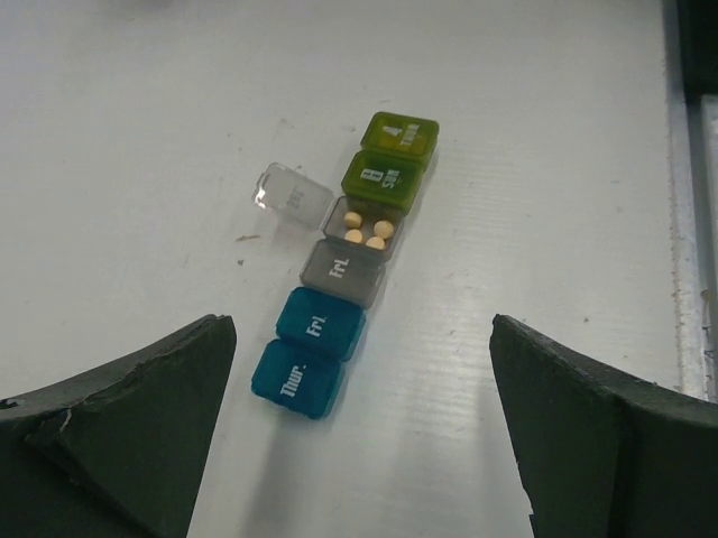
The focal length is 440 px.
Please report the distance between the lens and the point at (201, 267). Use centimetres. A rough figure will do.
about 27 centimetres

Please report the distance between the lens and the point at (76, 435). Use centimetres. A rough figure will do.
about 7 centimetres

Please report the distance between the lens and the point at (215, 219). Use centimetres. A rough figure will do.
about 28 centimetres

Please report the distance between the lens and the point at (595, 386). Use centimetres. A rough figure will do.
about 9 centimetres

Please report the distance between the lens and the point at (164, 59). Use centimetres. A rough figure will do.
about 35 centimetres

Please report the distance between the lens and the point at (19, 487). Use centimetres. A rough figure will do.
about 6 centimetres

